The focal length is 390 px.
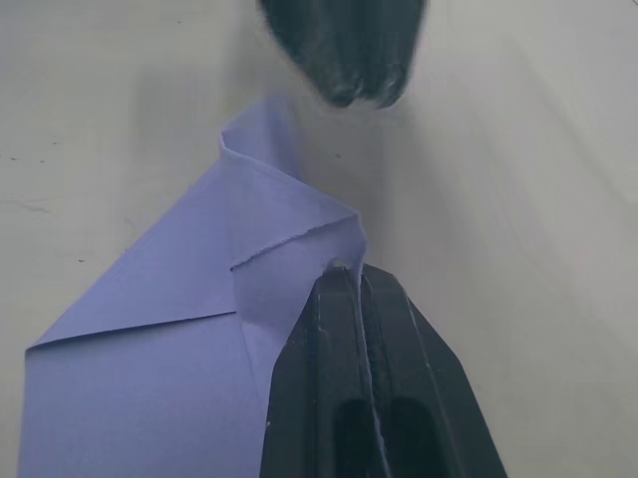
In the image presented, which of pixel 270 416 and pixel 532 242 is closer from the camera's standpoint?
pixel 270 416

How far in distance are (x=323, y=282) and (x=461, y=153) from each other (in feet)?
0.307

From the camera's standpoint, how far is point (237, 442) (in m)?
0.080

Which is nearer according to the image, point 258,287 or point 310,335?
point 310,335

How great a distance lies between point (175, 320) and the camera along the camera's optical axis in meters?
0.090

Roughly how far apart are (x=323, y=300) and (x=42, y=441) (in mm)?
64

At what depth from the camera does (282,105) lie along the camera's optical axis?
0.137 meters

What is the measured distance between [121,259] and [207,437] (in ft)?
0.160

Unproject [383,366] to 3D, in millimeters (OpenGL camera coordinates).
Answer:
(10, -21, -62)

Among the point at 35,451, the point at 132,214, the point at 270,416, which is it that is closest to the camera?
the point at 270,416

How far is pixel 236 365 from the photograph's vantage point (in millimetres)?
87

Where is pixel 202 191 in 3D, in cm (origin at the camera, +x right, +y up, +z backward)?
(-3.3, 1.3, -11.0)

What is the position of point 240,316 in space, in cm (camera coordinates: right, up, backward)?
(-1.9, -1.9, -9.3)

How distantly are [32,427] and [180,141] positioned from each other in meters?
0.084

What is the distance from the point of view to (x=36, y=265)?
0.331 feet

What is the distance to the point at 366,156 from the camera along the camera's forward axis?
0.438 ft

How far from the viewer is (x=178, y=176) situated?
0.389 ft

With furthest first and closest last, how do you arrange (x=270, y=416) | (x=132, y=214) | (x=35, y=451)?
1. (x=132, y=214)
2. (x=35, y=451)
3. (x=270, y=416)

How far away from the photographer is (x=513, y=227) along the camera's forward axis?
13.0 cm

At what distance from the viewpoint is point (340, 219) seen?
0.340 feet

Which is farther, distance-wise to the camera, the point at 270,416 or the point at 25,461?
the point at 25,461
